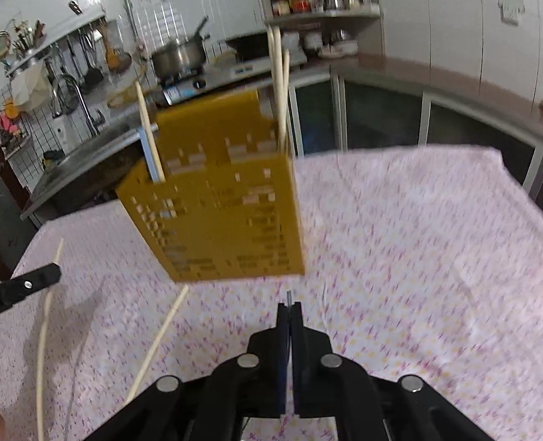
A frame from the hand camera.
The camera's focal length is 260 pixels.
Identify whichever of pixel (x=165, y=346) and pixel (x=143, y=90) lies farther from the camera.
Pixel (x=143, y=90).
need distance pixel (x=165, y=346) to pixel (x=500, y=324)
0.323 meters.
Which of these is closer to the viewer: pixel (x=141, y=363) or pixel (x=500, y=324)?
Pixel (x=500, y=324).
